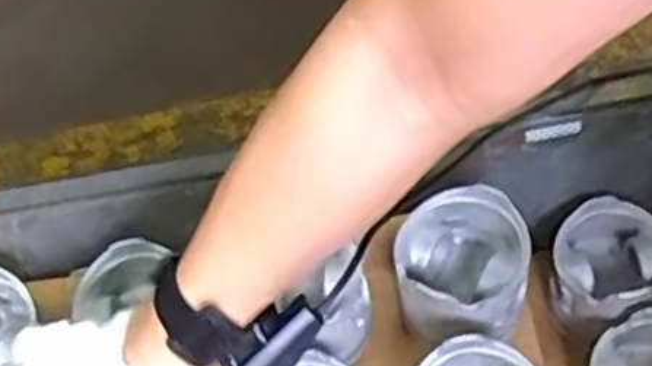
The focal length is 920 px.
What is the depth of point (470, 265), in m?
0.614
